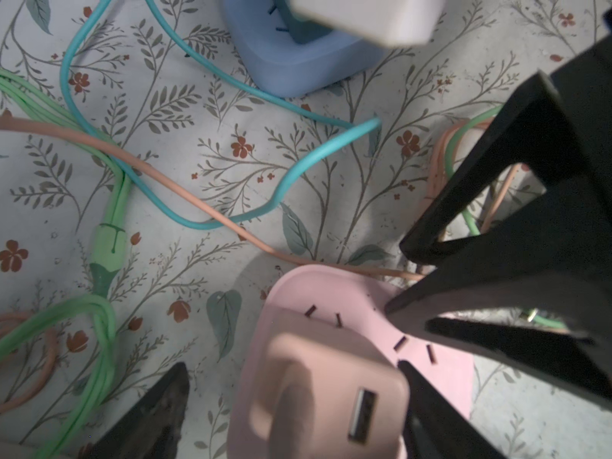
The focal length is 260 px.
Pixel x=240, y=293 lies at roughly 5.7 in from the camera.
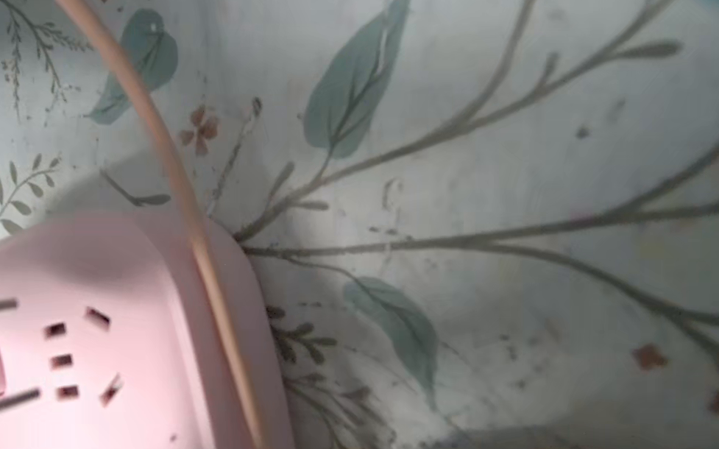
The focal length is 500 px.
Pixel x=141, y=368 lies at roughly 3.3 in from the camera.
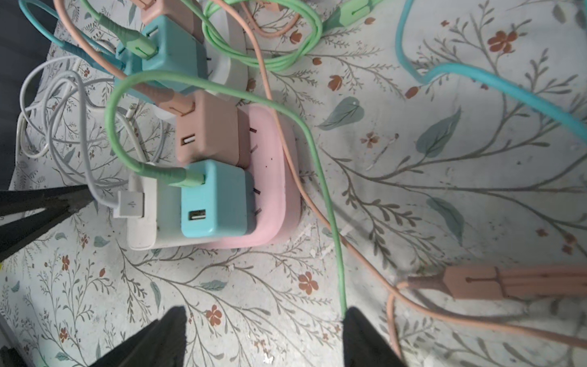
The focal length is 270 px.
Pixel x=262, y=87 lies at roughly 9.1 in from the camera.
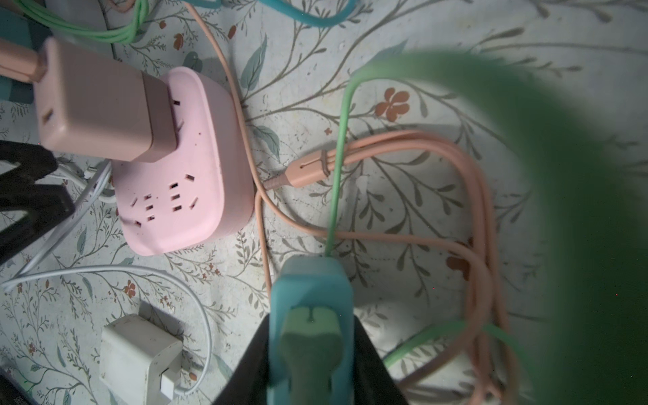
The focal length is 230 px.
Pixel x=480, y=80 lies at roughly 3.9 in from the camera.
